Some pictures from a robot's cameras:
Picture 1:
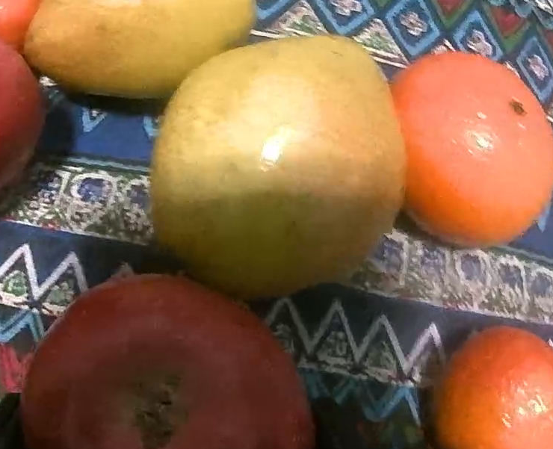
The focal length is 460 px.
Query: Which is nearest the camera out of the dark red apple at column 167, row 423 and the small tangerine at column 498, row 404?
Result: dark red apple
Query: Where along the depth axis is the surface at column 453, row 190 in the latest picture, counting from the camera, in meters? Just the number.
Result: 0.132
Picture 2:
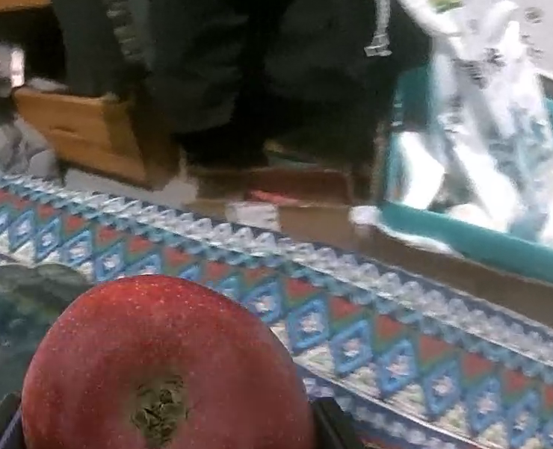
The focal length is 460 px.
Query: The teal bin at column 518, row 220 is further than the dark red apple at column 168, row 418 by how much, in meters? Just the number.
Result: 0.388
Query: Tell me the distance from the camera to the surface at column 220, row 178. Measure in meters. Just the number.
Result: 0.803
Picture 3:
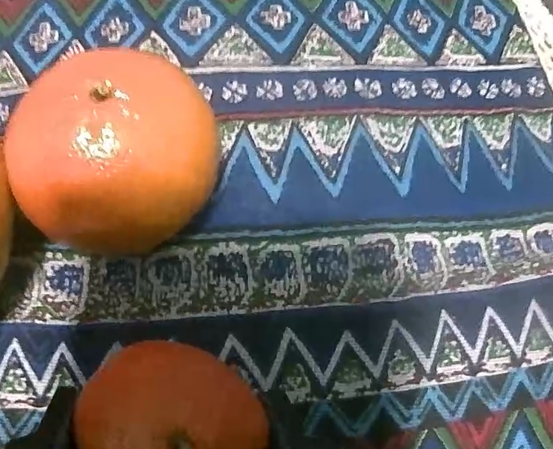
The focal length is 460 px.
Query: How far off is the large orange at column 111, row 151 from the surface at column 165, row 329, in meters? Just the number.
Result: 0.061
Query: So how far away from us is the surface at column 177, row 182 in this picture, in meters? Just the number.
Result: 0.122
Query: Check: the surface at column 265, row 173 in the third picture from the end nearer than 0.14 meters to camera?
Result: yes
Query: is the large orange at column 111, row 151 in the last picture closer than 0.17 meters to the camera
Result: yes
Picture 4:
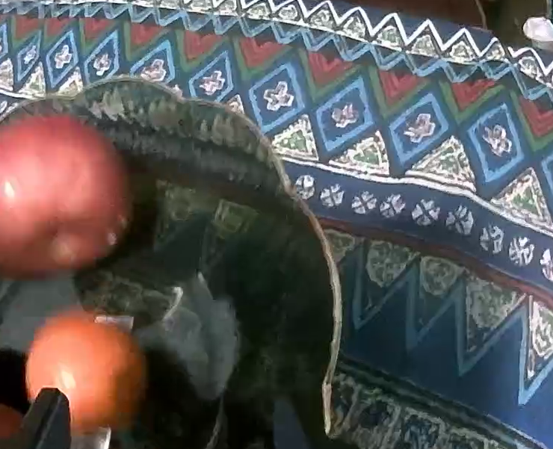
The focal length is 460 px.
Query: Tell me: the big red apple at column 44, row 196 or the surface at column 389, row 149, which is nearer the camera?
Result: big red apple at column 44, row 196
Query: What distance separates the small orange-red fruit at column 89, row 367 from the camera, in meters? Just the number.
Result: 0.145
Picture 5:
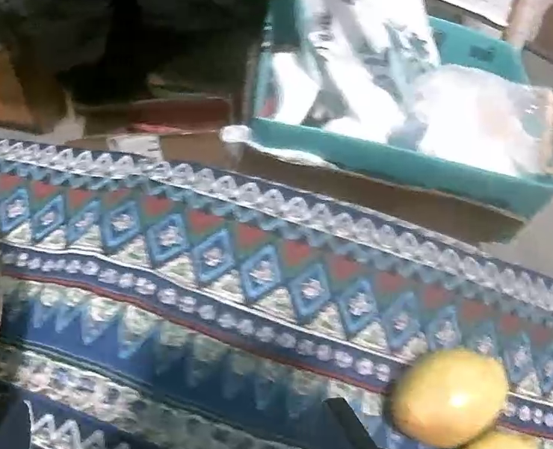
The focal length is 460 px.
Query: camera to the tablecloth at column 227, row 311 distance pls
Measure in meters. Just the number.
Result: 0.306
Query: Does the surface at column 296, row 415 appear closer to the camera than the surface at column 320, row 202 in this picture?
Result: yes
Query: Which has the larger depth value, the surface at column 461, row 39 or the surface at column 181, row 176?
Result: surface at column 461, row 39
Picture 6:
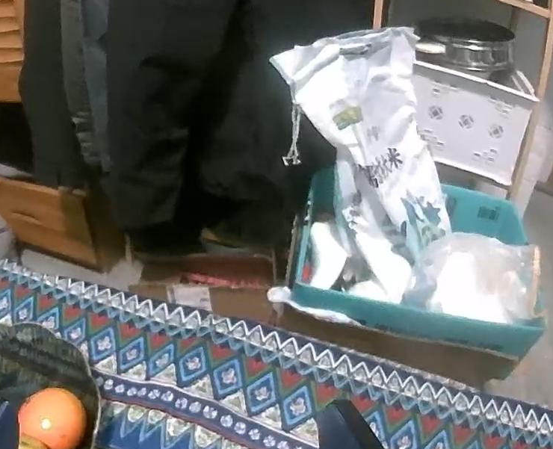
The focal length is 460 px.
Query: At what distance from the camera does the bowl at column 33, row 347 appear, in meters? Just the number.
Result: 0.408
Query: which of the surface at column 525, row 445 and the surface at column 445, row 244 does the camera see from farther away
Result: surface at column 445, row 244
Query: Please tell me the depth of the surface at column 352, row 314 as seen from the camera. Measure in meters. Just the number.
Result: 0.556
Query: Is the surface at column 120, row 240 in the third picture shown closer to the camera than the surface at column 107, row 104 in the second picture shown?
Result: yes
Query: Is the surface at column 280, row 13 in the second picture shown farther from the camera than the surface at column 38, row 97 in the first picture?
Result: yes
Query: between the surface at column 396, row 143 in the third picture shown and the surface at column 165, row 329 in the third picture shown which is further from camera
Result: surface at column 396, row 143 in the third picture shown
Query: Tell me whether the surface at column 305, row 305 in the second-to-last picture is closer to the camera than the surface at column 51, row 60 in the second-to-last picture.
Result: yes
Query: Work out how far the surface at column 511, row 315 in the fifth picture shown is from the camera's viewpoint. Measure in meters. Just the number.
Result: 0.329
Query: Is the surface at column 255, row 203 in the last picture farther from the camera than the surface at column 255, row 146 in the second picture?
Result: no
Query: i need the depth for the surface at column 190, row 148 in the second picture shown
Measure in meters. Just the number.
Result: 0.883
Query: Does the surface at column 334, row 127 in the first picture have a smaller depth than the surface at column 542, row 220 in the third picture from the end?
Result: yes
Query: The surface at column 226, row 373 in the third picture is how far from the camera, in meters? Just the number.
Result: 0.098
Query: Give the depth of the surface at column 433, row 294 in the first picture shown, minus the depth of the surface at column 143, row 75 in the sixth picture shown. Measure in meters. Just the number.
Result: -0.375
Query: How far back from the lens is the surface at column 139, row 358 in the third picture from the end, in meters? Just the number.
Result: 0.159
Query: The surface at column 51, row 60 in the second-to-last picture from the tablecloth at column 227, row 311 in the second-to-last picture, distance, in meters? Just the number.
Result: 0.412
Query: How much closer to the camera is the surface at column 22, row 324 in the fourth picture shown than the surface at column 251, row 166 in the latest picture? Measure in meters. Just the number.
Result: 0.479
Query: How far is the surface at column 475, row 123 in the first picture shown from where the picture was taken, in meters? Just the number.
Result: 0.127
